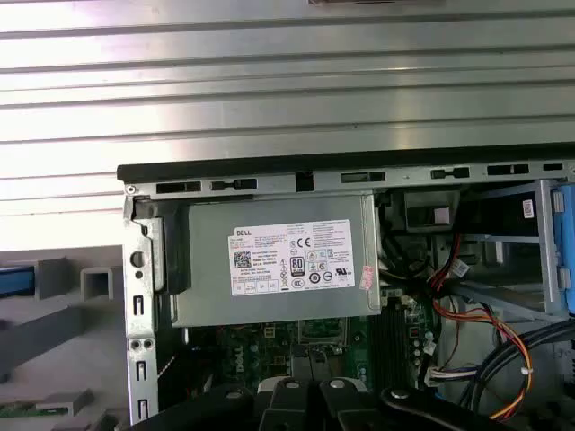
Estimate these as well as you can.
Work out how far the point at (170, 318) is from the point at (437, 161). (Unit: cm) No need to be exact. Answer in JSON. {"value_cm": 19}
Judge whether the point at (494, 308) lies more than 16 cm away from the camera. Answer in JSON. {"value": true}
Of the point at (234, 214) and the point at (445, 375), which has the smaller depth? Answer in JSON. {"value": "point at (234, 214)"}
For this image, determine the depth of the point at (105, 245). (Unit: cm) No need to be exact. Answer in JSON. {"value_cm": 37}
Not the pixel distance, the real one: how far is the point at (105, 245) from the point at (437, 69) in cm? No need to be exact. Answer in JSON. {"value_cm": 41}
